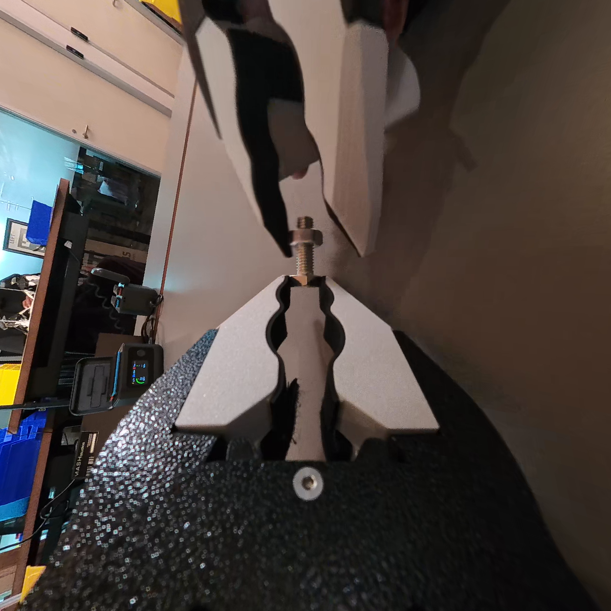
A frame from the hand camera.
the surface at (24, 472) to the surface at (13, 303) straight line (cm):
88
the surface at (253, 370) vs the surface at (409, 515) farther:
surface at (253, 370)
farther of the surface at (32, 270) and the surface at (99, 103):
surface at (99, 103)
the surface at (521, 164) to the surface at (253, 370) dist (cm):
12
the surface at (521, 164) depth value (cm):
9
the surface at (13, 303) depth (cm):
142
